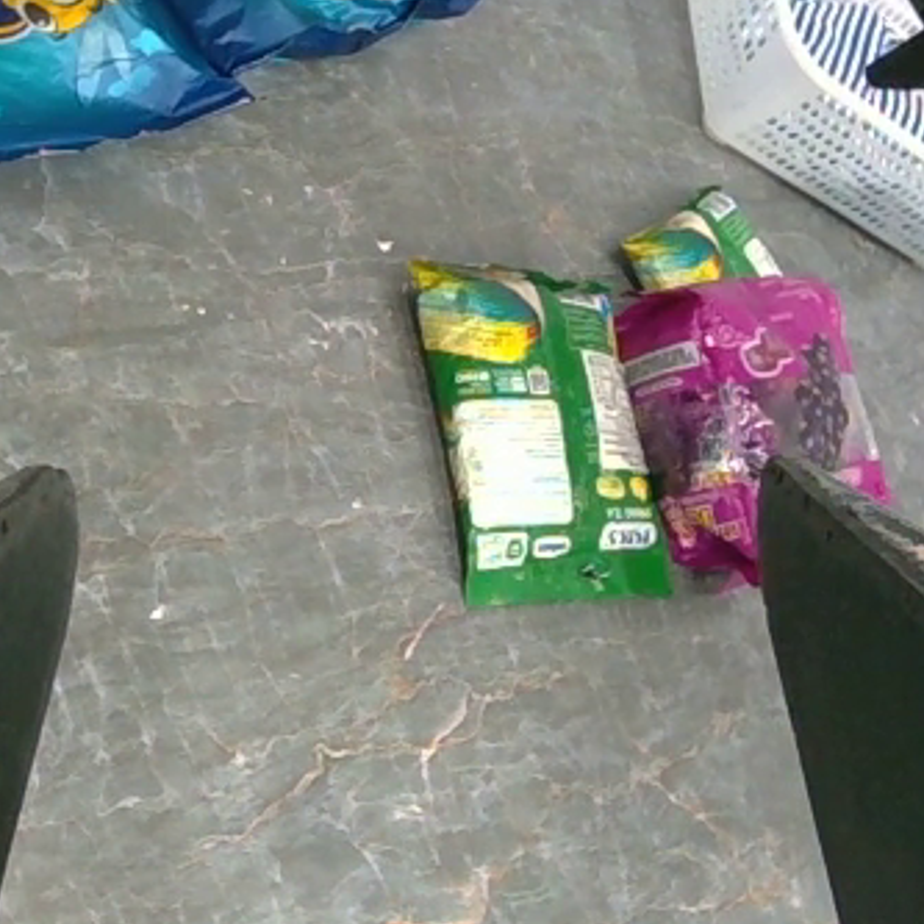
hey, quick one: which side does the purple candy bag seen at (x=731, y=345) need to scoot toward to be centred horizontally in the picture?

left

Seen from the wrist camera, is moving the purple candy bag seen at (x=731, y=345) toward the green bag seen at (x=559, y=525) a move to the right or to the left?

left

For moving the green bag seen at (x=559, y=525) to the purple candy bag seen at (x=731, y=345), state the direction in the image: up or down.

up

